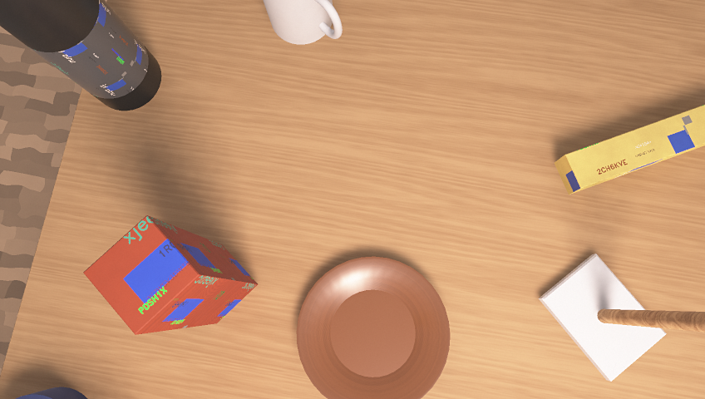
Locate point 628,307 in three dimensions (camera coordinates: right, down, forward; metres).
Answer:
(0.307, 0.121, 0.568)

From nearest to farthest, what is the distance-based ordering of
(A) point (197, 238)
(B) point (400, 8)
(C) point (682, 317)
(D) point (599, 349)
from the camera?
(C) point (682, 317)
(A) point (197, 238)
(D) point (599, 349)
(B) point (400, 8)

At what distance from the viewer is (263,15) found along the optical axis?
2.200 ft

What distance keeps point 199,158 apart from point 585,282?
48.0 cm

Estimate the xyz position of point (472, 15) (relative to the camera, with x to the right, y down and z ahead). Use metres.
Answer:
(0.156, -0.239, 0.661)

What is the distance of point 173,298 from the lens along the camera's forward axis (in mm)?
390

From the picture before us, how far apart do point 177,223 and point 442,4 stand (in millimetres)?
438

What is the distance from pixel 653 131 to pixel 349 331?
416 millimetres

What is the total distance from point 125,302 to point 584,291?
18.60 inches

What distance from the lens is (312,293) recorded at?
580 millimetres

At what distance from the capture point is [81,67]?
0.533 meters

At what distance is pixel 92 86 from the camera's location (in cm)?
57.8

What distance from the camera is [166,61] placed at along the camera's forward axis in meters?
0.662

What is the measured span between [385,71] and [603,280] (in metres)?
0.359

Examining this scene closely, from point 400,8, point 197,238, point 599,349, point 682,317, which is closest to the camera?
point 682,317

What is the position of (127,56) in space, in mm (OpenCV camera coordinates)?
(-252, -159, 570)

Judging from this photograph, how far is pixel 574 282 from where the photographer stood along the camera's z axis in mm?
576

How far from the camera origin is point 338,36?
0.611 m

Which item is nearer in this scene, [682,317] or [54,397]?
[682,317]

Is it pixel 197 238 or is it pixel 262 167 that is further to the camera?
pixel 262 167

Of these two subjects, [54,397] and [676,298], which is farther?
[676,298]

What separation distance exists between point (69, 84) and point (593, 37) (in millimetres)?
1473

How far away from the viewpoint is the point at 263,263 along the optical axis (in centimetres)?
60.6
